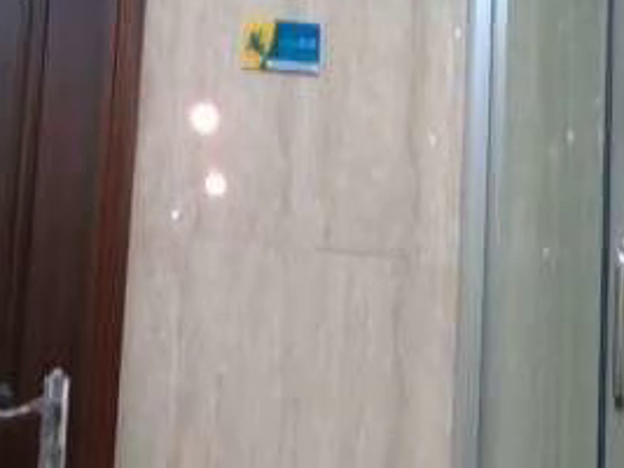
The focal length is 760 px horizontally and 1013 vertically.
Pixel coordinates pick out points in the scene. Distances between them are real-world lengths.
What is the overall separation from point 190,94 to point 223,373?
333 millimetres

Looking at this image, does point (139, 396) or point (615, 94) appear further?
point (139, 396)

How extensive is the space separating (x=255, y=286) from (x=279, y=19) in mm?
323

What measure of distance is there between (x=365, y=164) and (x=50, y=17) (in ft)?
1.890

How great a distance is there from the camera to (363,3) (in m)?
1.252

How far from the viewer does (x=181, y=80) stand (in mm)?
1200

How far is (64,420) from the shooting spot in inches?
46.68

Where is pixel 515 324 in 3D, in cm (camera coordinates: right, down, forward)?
(29.1, 10.1, 117.0)

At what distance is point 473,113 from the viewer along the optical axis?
1.223m

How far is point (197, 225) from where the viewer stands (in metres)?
1.168

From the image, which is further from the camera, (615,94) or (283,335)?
(283,335)

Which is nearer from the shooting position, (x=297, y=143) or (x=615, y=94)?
(x=615, y=94)

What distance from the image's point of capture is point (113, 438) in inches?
42.70

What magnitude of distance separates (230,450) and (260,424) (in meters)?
0.054

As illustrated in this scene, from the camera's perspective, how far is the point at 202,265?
116.0 centimetres

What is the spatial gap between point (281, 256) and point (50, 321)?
395 mm

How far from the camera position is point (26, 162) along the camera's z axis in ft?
4.089

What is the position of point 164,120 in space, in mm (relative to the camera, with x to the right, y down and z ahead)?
(-235, -134, 1187)

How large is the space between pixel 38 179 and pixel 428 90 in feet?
2.124

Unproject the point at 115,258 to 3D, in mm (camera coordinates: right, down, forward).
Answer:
(-300, 27, 1126)

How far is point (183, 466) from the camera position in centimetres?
111.2
